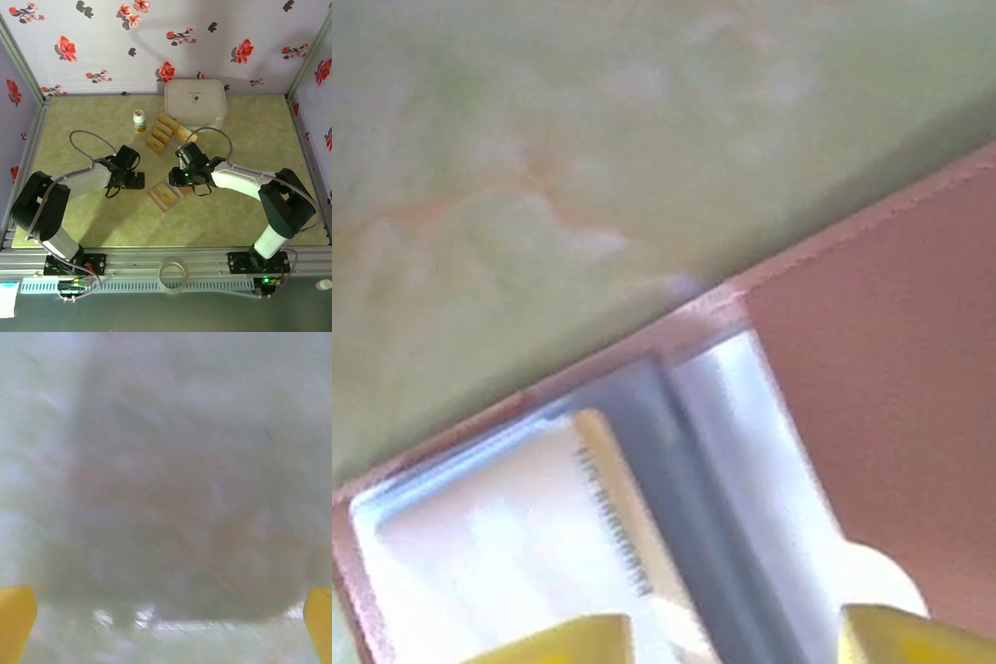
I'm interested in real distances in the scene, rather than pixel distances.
From the spot at (632,323) to the spot at (408,345) it is 48 millimetres.
Behind the spot at (565,629), at a greater camera distance, sits the spot at (408,345), by 88 millimetres.
Along the camera's viewing axis, the spot at (792,543) is 143 millimetres out.
In camera coordinates, the spot at (547,217) has a depth of 160 millimetres.
The depth of the spot at (632,323) is 154 millimetres.
